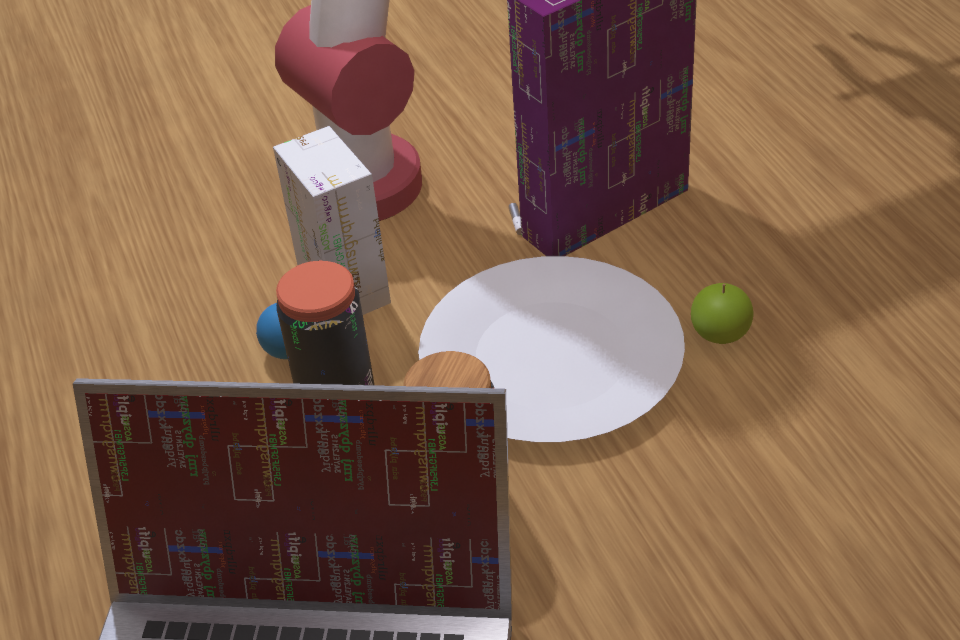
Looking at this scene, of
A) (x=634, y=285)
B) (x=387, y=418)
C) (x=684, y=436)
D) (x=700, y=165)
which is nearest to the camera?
(x=387, y=418)

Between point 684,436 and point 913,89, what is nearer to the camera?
point 684,436

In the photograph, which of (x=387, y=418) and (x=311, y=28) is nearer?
(x=387, y=418)

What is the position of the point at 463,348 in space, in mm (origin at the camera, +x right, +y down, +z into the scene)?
(-16, 28, 1361)

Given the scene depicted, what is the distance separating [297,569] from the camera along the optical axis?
1.126 meters

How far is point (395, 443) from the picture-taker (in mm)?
1066

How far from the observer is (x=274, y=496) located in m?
1.099

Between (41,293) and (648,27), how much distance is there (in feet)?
2.263

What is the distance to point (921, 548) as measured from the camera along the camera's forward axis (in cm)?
116.1

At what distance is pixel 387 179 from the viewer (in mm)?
1523

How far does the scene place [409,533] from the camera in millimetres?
1099

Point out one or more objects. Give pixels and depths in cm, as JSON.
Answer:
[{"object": "battery", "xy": [515, 217], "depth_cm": 149.9}, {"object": "box", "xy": [333, 211], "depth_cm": 131.6}]

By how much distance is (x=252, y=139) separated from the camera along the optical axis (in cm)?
165.5

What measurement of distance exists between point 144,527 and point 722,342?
564 mm

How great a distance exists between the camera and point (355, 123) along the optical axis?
143.6 centimetres

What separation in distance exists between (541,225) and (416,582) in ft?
1.513

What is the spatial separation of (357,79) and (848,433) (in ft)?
1.942

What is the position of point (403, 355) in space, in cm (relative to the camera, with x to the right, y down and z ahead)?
(-7.5, 3.5, 137.0)
